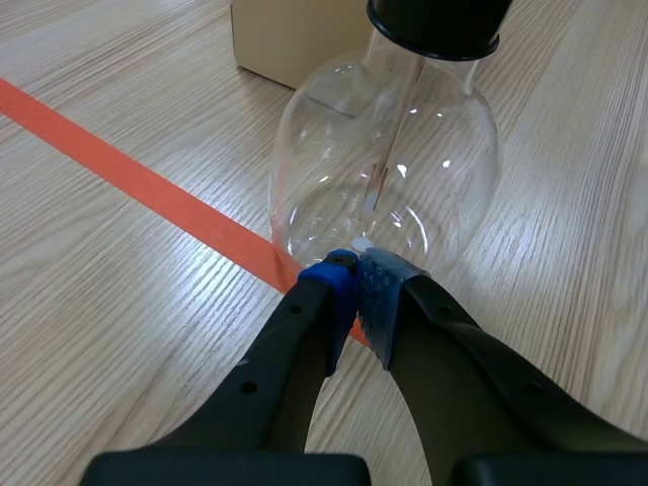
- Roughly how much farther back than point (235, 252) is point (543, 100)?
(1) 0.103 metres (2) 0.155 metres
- (1)
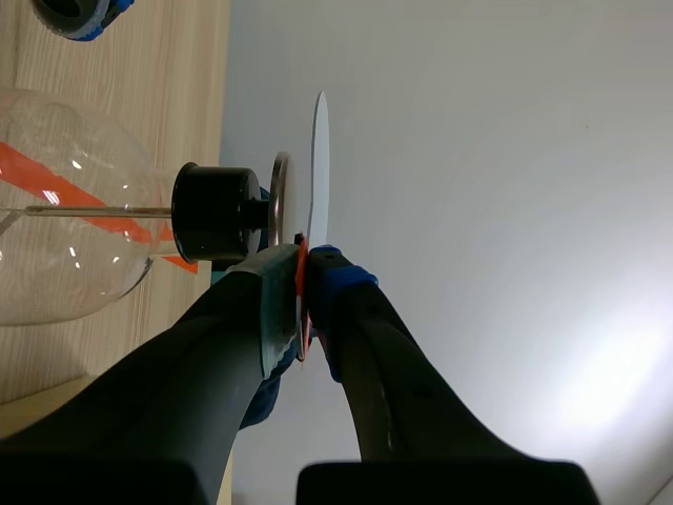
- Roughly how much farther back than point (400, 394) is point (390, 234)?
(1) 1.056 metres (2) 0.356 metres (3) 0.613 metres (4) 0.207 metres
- (1)
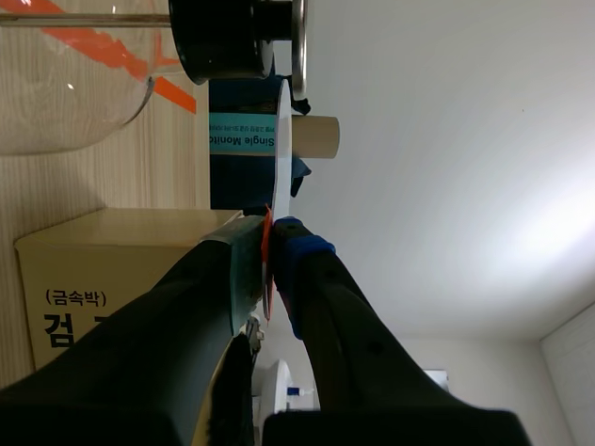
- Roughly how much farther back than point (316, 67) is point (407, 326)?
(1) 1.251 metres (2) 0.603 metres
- (1)
